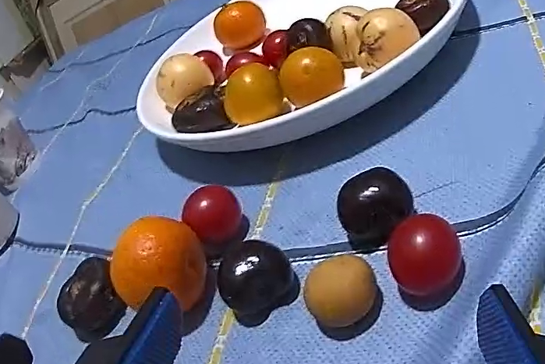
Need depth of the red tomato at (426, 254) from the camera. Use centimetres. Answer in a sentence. The camera sees the red tomato at (426, 254) at a depth of 16.7 cm.
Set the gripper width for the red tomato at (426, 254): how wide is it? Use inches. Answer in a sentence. The estimated width of the red tomato at (426, 254) is 1.1 in.
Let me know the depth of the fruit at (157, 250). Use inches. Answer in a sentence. The fruit at (157, 250) has a depth from the camera of 7.7 in.
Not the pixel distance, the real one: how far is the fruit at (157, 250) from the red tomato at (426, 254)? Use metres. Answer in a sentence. Going straight from the fruit at (157, 250) to the red tomato at (426, 254) covers 0.112 m.
